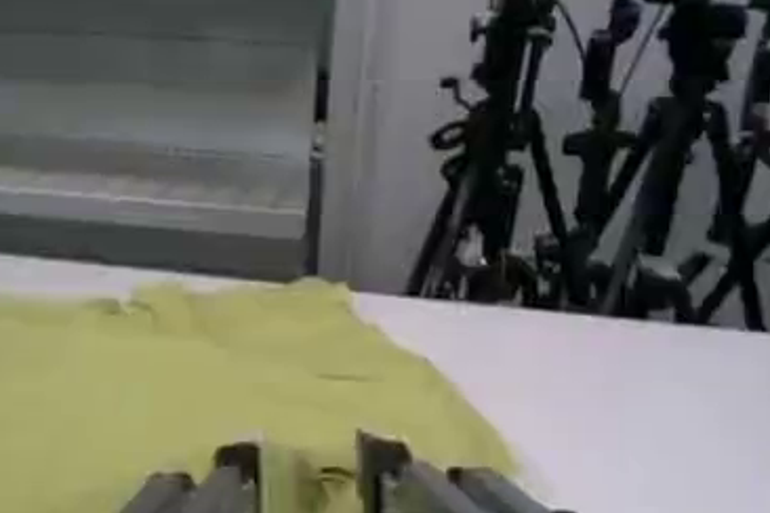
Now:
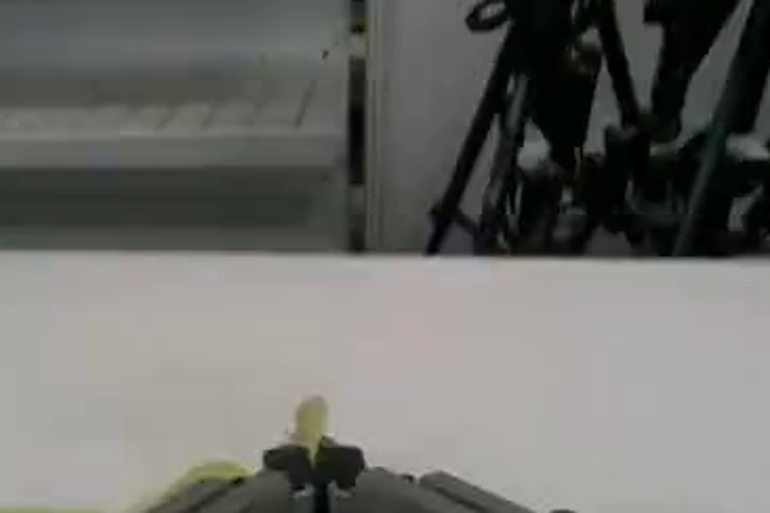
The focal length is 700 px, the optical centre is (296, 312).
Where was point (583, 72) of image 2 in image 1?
[507, 185]
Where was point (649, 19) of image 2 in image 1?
[568, 152]
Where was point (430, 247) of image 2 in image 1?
hidden
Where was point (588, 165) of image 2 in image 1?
[517, 265]
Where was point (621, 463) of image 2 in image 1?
[396, 400]
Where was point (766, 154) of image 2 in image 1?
[677, 275]
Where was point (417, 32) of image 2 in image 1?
[394, 147]
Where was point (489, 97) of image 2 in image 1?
[445, 205]
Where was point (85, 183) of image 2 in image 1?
[92, 245]
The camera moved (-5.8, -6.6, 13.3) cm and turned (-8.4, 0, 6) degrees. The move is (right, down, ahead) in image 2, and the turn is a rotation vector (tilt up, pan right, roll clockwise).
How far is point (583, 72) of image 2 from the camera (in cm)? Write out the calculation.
Same point in image 1: (507, 185)
Lens distortion: small
Corrected for the turn = (507, 185) rotated by (8.4, 0, -6) degrees = (495, 53)
Disparity in x = 495 − 583 = -88 px
Pixels from centre = 495 − 296 = 199 px
Depth = (focal length × move right − pixels from centre × move ahead) ÷ disparity = (700 × (-5.8) − 199 × 13.3) ÷ (-88) = (-4060 − 2646.7) ÷ (-88) = -6706.7 ÷ (-88) = 76.2 cm
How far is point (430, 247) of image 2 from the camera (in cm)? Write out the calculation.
Same point in image 1: hidden, so can't triangulate
Depth ≈ 127.7 cm
